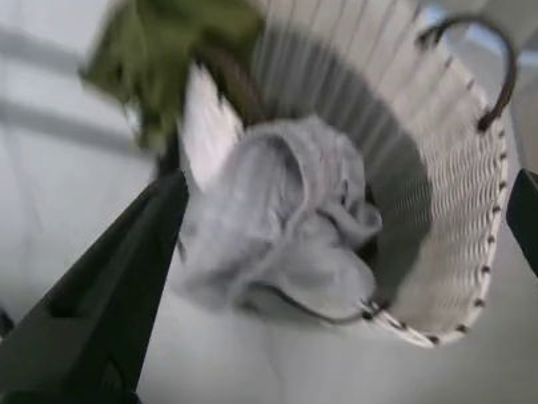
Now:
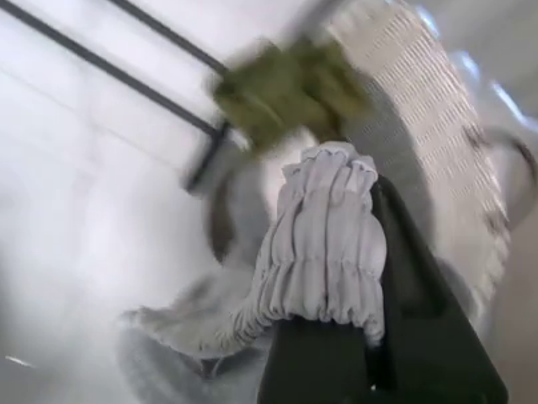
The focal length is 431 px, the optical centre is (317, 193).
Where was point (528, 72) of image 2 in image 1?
[496, 0]
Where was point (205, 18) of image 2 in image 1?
hidden
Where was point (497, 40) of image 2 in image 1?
out of view
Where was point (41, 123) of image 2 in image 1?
out of view
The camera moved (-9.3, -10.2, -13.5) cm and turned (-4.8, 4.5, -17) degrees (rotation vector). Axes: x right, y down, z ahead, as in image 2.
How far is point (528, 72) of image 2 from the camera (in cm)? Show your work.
Match in image 1: (496, 0)
Lens distortion: small
With the camera's turn undone = (496, 0) rotated by (4.8, -4.5, 17) degrees = (517, 20)
Parallax in y = 20 - 72 = -52 px
Pixels from centre = 20 - 193 = -173 px
Depth = (focal length · move down - pixels from centre · move ahead) / parallax = (431 · (-10.2) - (-173) · (-13.5)) / (-52) = (-4396.2 - 2335.5) / (-52) = -6731.7 / (-52) = 129.5 cm
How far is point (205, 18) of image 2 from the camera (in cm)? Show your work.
Match in image 1: hidden, so can't triangulate
Depth by eye ≈ 96.3 cm
